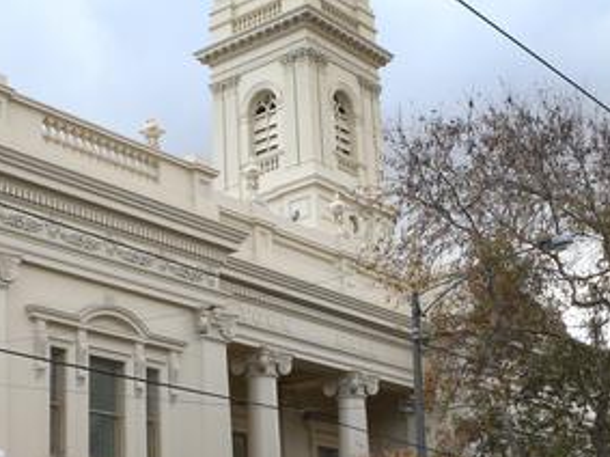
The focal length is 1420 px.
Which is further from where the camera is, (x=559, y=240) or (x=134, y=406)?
(x=134, y=406)

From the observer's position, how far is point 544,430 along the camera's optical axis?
1002 inches

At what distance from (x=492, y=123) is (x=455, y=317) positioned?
11.5 ft

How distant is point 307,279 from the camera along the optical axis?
33067 millimetres

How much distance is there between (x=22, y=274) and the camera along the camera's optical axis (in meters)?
24.7

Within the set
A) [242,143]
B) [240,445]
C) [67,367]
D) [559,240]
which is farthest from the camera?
[242,143]

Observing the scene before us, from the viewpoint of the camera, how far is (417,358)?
20.5 m

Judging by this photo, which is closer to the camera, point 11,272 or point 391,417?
point 11,272

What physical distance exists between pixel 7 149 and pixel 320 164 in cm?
2056

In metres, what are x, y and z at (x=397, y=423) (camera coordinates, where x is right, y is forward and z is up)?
(2.46, 37.89, -5.18)

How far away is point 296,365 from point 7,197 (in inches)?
399

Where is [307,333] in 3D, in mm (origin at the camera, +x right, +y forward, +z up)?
(47, 32322, -2378)

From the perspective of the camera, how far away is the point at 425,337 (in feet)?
78.1

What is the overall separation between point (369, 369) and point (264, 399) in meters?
4.16

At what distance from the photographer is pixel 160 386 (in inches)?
1059

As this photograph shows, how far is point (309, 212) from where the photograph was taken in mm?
43591

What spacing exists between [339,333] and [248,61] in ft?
52.3

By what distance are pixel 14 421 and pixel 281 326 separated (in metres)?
8.98

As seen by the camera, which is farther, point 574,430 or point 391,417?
point 391,417

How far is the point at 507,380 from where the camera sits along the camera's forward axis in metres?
25.2

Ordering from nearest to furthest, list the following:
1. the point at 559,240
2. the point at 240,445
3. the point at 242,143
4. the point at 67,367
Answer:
the point at 559,240, the point at 67,367, the point at 240,445, the point at 242,143

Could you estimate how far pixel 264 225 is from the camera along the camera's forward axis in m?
32.4

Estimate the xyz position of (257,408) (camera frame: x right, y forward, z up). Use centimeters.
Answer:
(-102, 3049, -386)
